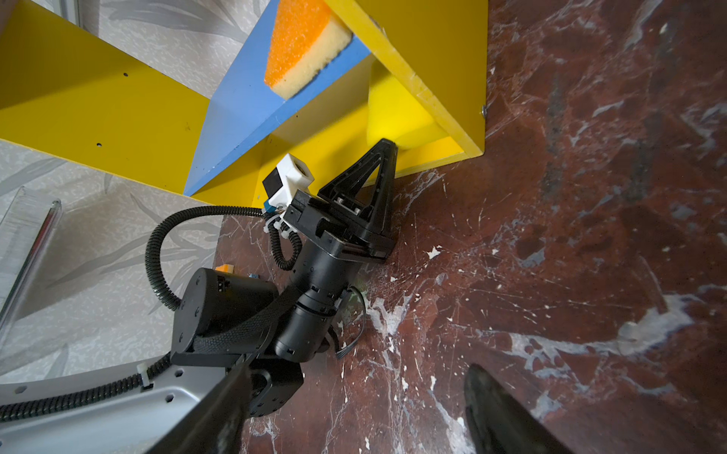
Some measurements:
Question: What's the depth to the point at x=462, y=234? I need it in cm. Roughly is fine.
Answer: It's roughly 22 centimetres from the lens.

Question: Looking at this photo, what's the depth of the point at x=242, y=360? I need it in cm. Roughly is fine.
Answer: Somewhere near 21 centimetres.

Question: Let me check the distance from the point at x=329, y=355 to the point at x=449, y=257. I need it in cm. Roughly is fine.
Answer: Estimated: 18 centimetres.

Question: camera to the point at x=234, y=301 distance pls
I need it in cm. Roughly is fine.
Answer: 19 centimetres or so.

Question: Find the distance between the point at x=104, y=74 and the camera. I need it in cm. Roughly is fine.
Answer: About 43 centimetres from the camera.

